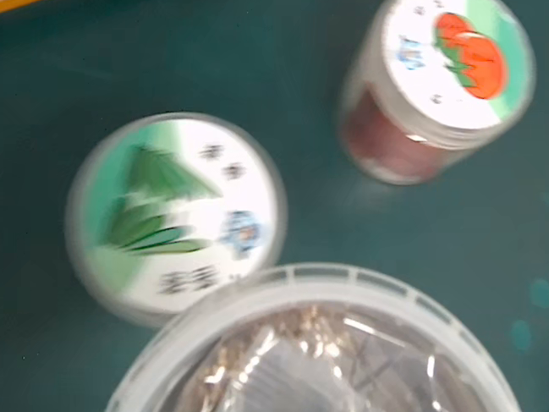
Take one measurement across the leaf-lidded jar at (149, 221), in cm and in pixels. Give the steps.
Physical size ≈ 8.7 cm
Opposite edges: (72, 263), (268, 157)
Size in the image = √((268 − 72)² + (263 − 157)²) = 223 px
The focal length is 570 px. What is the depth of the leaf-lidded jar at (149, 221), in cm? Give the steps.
Distance from the camera = focal length × physical size ÷ size in the image = 570 × 8.7 ÷ 223 = 22.2 cm
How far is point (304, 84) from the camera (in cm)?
35.5
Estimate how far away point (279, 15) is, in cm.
36.3
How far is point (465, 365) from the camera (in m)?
0.085
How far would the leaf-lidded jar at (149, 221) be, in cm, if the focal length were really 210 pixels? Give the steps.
Distance from the camera = focal length × physical size ÷ size in the image = 210 × 8.7 ÷ 223 = 8.2 cm
